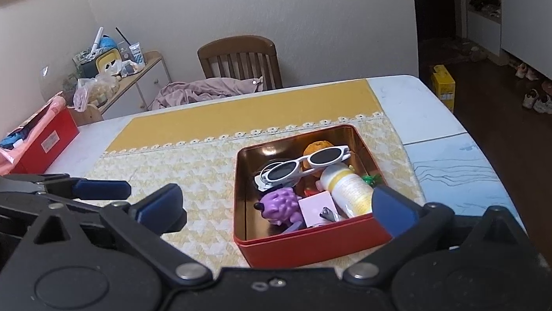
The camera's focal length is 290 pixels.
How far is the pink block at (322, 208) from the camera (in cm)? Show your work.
Real size ≈ 4.2 cm
Edge pixels: (303, 215), (335, 205)
Size in the image = √((335 − 303)² + (215 − 205)²) = 34 px
Depth = focal length × real size ÷ size in the image = 290 × 4.2 ÷ 34 = 35.8 cm
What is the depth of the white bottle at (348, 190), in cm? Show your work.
Real size ≈ 4.4 cm
Edge pixels: (335, 202), (362, 178)
Size in the image = √((362 − 335)² + (202 − 178)²) = 36 px
Depth = focal length × real size ÷ size in the image = 290 × 4.4 ÷ 36 = 35.4 cm
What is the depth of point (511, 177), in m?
1.123
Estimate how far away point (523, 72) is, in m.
1.763
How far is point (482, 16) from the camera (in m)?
2.183
